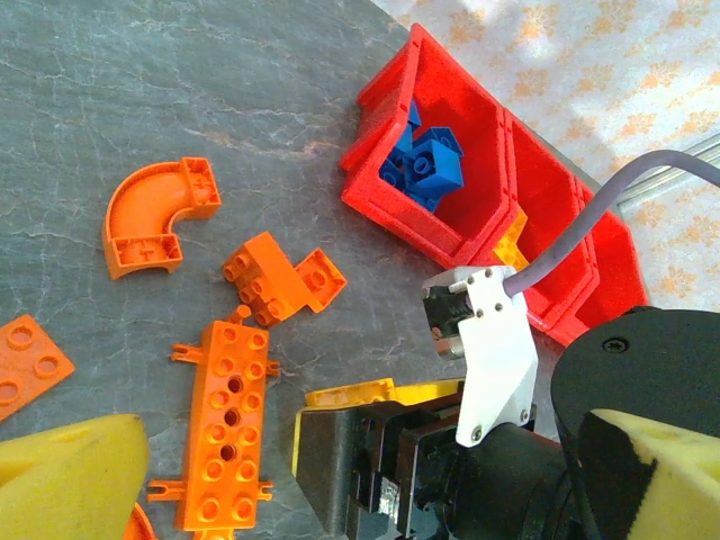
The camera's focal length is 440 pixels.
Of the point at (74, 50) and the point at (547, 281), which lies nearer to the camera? the point at (74, 50)
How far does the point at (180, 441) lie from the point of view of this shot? 214mm
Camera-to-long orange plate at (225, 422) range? 213mm
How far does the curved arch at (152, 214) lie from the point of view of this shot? 237mm
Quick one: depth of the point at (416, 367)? 332mm
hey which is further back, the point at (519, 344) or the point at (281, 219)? the point at (281, 219)
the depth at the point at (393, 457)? 183mm
